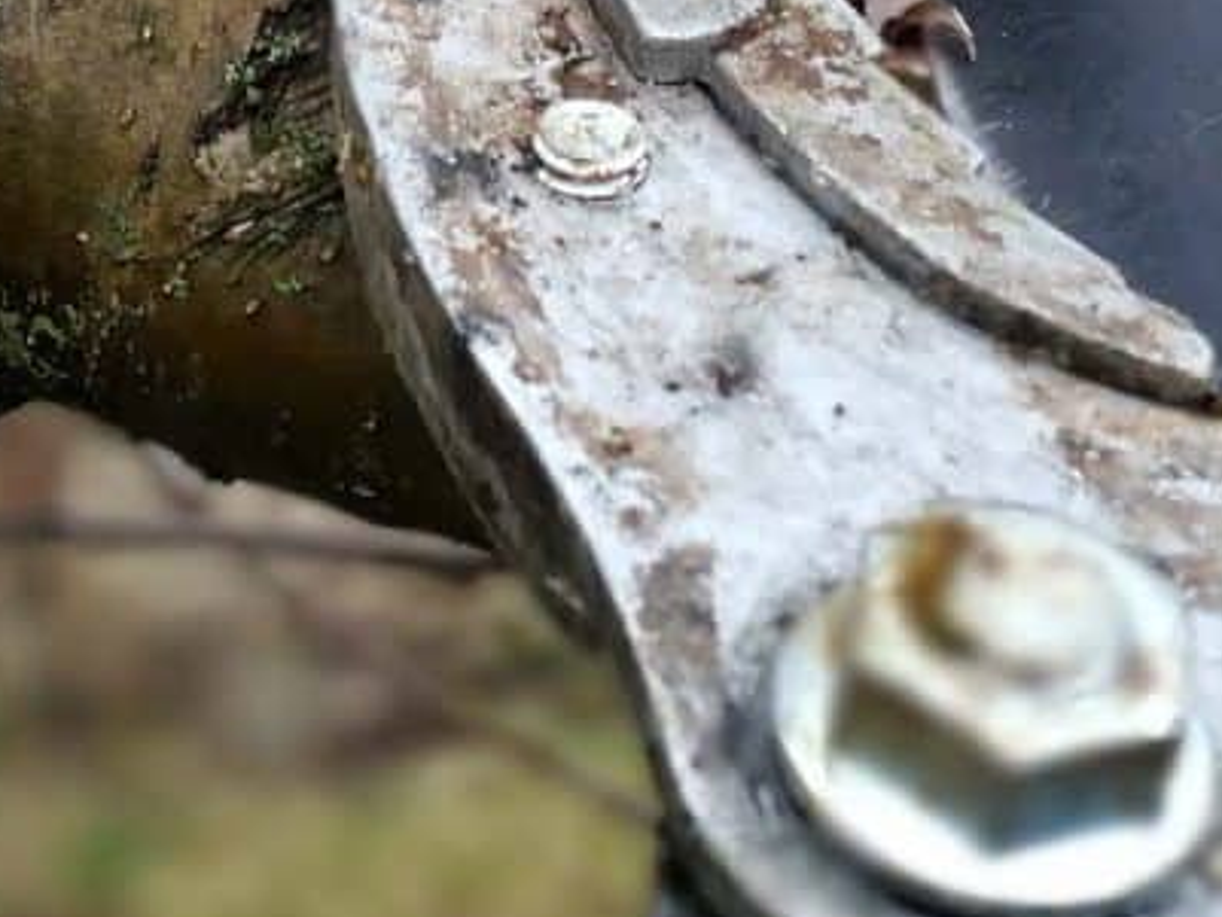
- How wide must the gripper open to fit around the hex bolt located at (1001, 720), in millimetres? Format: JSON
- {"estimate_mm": 19}
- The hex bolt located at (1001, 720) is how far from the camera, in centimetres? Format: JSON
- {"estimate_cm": 19.1}
